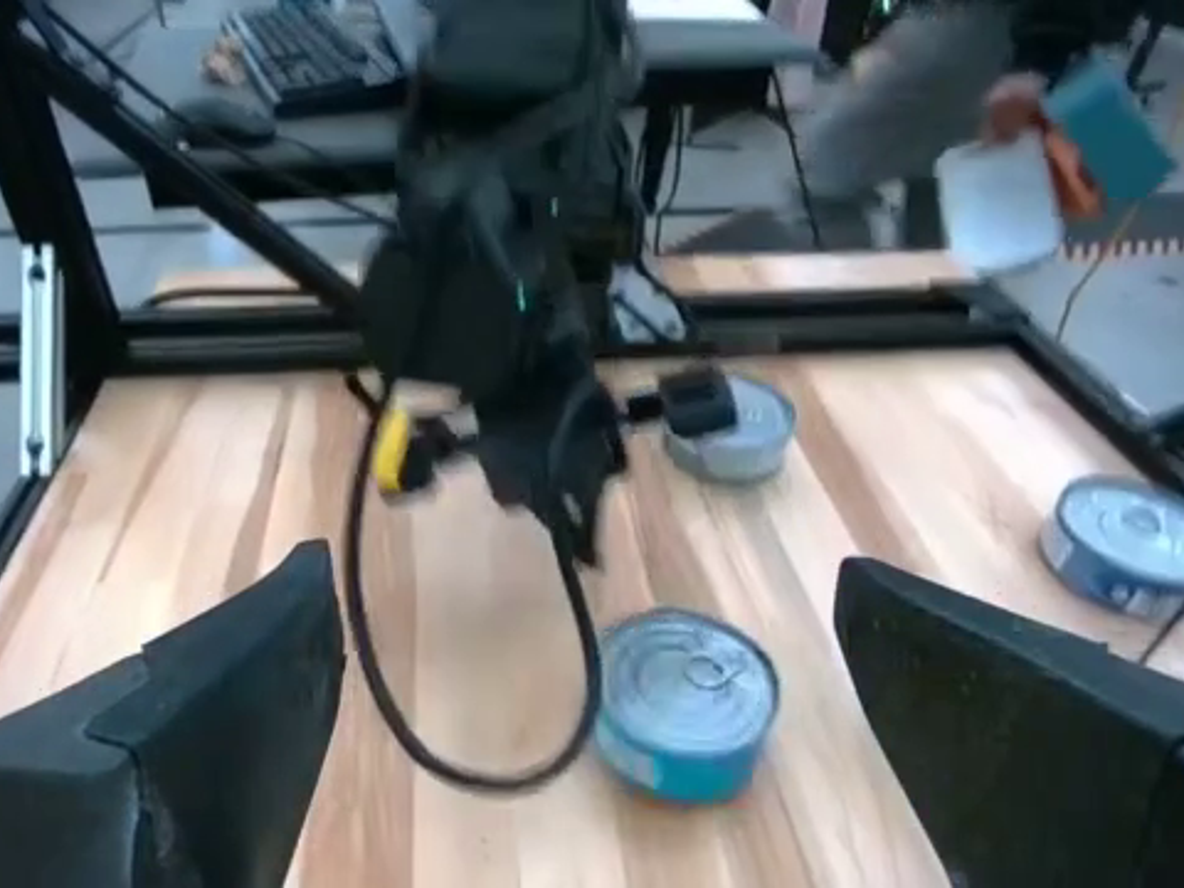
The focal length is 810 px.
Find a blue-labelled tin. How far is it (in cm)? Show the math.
Location: (689, 714)
Endpoints: (679, 800), (695, 615)
Span in pixels = sqrt((695 - 679)**2 + (800 - 615)**2) = 186 px
Physical span ~ 8.4 cm
Depth = focal length * physical span / span in pixels = 810 * 8.4 / 186 = 36.6 cm
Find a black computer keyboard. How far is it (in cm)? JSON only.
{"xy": [326, 70], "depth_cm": 91.2}
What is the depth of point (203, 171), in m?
0.52
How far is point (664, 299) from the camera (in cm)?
65.2
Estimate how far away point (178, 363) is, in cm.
60.7
